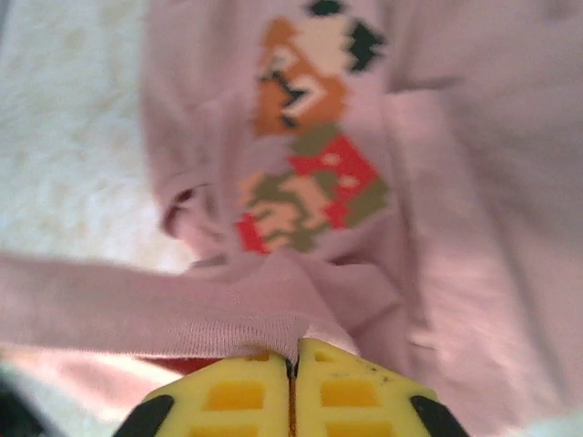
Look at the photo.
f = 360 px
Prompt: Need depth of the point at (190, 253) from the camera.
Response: 315 mm.

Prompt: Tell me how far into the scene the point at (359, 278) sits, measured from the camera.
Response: 209 mm.

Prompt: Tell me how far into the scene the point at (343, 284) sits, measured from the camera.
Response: 208 mm.

